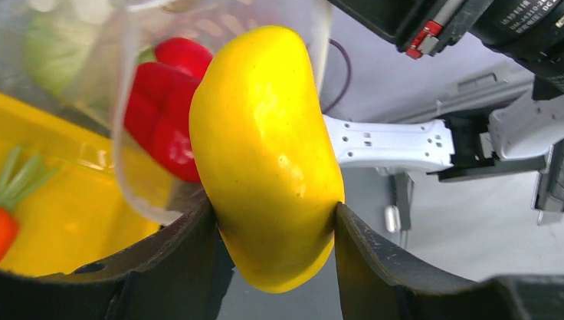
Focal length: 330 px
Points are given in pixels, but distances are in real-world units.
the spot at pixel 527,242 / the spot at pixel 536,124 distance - 54.0 inches
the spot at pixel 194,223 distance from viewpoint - 4.4 inches
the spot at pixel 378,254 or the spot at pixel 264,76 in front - The spot at pixel 378,254
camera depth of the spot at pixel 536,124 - 12.8 inches
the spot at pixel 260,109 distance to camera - 4.6 inches
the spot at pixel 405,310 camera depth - 2.2 inches
